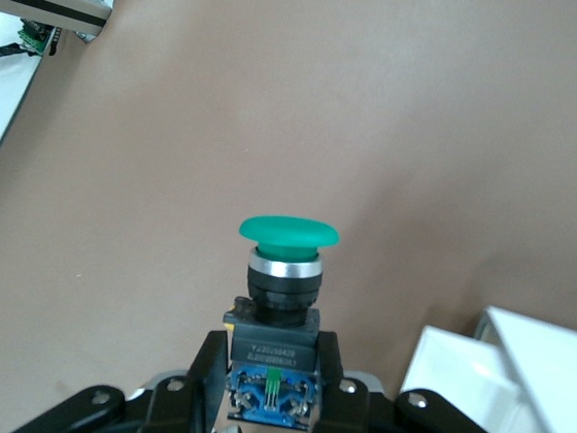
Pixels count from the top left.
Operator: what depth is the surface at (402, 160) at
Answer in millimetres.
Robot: 441
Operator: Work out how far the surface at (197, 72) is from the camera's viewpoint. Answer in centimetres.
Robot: 47.5
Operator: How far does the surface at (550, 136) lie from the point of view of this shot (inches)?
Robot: 15.6
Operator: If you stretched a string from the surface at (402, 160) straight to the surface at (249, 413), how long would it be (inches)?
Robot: 13.8
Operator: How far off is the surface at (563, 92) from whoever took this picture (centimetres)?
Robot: 38.4
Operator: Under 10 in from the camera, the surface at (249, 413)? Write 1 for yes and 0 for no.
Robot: 1
